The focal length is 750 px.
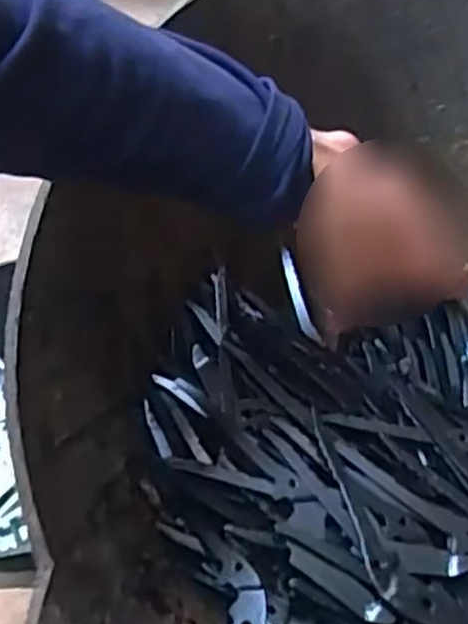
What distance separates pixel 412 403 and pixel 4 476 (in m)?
0.843

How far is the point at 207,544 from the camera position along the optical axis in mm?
416

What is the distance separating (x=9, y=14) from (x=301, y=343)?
0.306 metres

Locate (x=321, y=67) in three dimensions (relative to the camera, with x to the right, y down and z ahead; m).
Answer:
(0.060, -0.165, 0.490)

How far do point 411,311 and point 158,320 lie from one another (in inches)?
6.49

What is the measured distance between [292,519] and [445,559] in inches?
2.95

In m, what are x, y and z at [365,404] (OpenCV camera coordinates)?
(0.076, 0.051, 0.463)

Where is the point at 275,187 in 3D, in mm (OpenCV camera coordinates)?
(20, -60, 355)

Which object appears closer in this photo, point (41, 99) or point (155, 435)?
point (41, 99)

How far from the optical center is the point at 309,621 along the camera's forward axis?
0.389 meters

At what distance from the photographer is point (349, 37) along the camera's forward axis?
469 mm

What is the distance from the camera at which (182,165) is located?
0.329 meters

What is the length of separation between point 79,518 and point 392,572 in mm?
149

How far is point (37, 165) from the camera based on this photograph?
313mm

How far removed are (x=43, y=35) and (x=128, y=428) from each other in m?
0.248

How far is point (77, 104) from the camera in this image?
0.892 feet

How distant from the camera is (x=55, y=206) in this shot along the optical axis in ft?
1.274

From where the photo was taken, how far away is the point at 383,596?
0.380 metres

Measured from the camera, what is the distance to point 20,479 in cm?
34.5
